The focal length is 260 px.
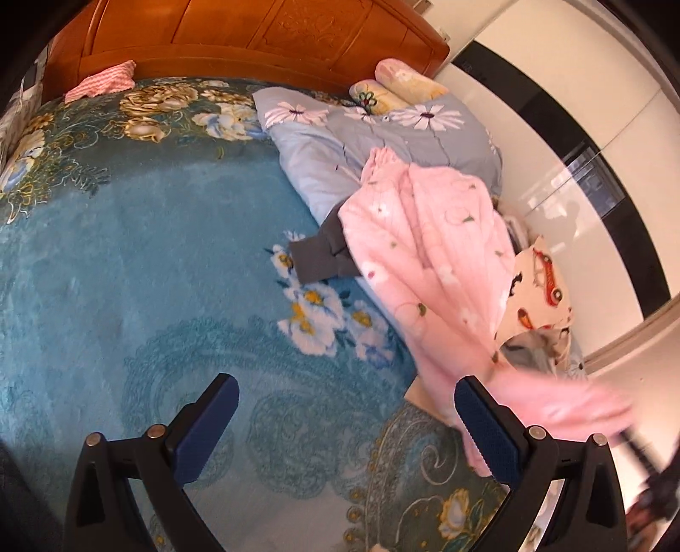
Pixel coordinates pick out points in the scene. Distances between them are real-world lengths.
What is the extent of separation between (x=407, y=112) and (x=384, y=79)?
314 millimetres

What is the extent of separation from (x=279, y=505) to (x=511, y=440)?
0.220 meters

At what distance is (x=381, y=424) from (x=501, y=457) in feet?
0.788

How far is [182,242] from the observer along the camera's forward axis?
264 mm

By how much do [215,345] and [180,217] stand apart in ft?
0.584

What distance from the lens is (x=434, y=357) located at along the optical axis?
280 millimetres

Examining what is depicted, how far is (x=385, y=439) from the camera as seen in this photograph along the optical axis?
0.899 ft

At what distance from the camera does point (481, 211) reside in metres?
0.354

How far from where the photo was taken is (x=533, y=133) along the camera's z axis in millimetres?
965

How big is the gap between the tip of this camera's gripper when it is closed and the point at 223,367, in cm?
15.6

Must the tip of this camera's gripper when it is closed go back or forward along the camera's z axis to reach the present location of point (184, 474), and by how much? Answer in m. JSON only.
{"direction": "back", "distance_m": 0.076}

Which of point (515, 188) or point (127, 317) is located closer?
point (127, 317)

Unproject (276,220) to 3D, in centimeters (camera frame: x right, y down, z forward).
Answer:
(-10.1, -11.8, 36.1)

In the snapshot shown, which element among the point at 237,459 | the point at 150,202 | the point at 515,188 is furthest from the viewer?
the point at 515,188

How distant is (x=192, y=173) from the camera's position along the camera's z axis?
1.040 feet

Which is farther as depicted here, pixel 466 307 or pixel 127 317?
pixel 466 307

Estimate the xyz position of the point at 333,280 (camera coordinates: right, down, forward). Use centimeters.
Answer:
(-1.6, -2.7, 36.0)

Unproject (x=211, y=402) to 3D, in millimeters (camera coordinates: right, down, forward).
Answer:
(-48, 36, 80)

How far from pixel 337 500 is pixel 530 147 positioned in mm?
1723

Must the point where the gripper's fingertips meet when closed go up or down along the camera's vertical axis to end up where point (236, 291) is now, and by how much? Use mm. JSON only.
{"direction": "up", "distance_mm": 45}

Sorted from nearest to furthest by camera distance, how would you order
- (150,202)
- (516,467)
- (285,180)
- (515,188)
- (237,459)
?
(516,467) < (237,459) < (150,202) < (285,180) < (515,188)

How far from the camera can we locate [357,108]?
64.4 centimetres

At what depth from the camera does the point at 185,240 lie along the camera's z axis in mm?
268

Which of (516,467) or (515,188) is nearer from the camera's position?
(516,467)

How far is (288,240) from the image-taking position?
355mm

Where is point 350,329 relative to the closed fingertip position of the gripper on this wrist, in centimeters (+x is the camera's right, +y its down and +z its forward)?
(0.6, 0.2, 20.2)

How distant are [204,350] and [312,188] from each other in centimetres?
28.7
